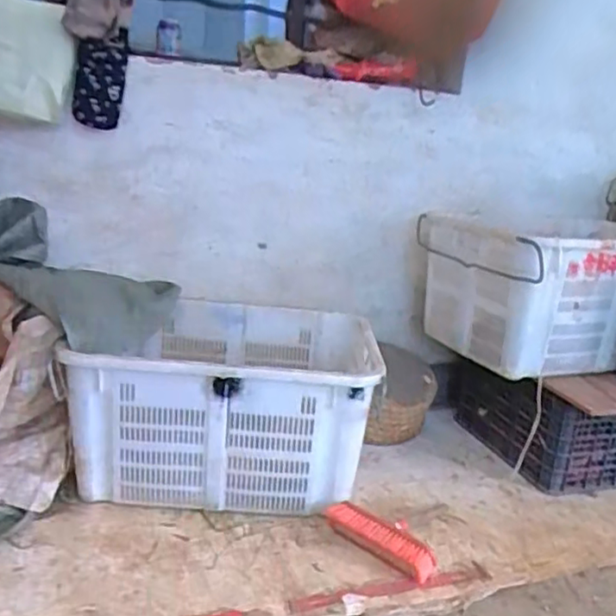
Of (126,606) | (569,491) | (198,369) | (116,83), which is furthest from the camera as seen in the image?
(569,491)

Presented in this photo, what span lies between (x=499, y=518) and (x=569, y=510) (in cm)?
20.6

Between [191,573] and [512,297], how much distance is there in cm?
95.3

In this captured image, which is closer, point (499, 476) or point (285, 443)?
point (285, 443)

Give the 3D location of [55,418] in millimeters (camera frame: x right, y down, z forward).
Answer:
(-566, 247, 1420)

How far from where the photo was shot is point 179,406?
1.278m

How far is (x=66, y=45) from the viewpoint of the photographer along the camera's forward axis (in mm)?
1328

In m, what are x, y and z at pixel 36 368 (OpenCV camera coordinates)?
(-0.540, 0.121, 1.262)

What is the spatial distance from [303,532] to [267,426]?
0.816 ft

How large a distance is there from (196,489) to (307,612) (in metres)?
0.363

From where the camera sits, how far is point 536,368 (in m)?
1.589

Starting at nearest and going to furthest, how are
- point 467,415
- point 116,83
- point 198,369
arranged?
1. point 198,369
2. point 116,83
3. point 467,415

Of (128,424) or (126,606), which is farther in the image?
(128,424)

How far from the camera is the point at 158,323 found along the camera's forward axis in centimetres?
165.7

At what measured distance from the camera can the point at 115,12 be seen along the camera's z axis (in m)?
1.332

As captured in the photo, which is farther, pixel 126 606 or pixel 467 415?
pixel 467 415

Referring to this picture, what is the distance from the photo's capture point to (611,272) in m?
1.598

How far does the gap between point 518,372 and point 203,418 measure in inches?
31.45

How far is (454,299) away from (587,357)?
0.376 m

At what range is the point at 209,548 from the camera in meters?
1.275

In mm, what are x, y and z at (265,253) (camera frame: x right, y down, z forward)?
(-120, -154, 1779)

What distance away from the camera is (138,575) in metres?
1.182

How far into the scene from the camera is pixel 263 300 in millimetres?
1798
